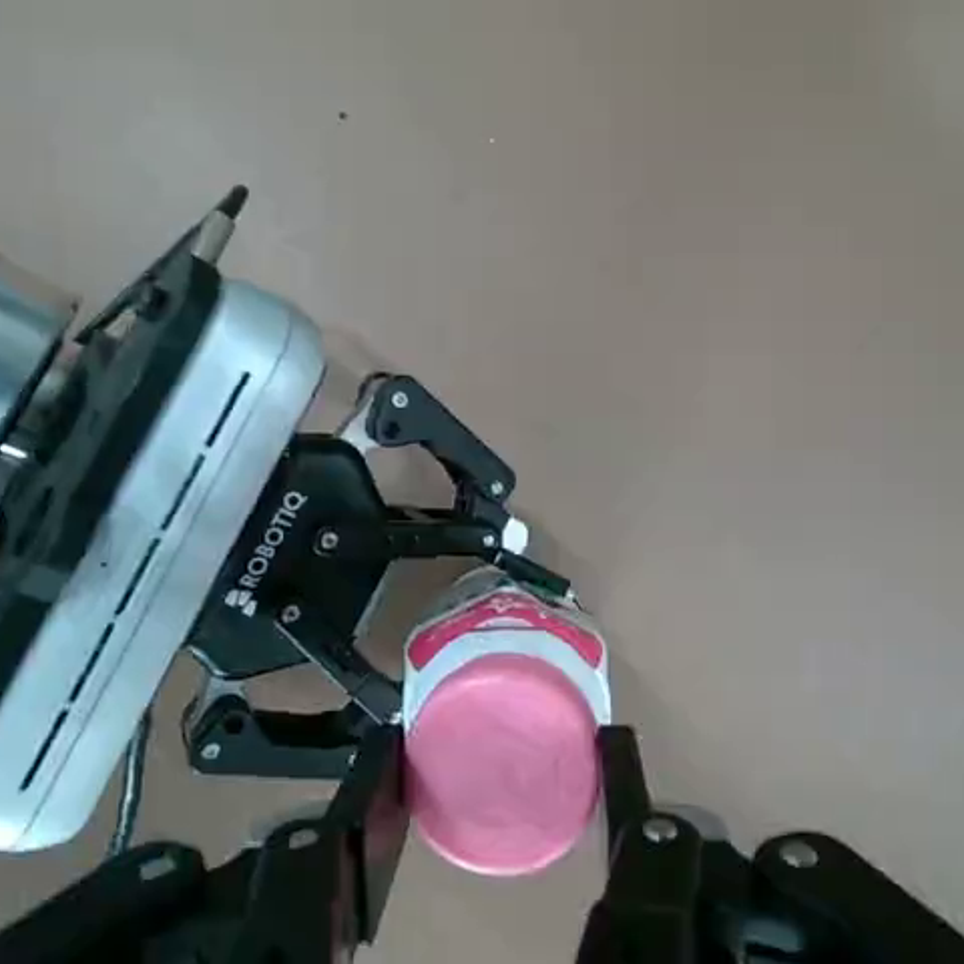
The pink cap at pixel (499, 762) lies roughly 1.7 centimetres from the fingertips.
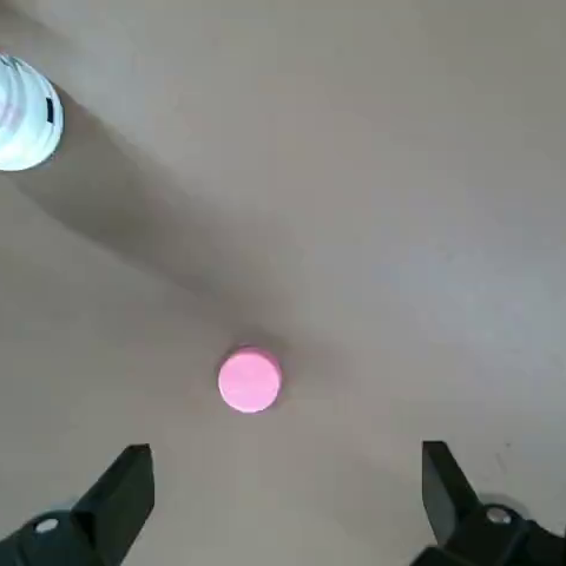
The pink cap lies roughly 13.8 centimetres from the fingertips.
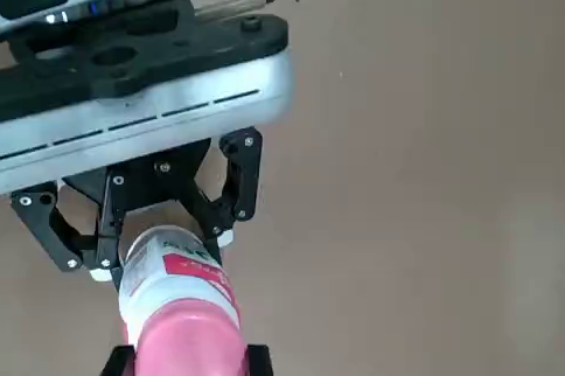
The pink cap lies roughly 1.3 centimetres from the fingertips.
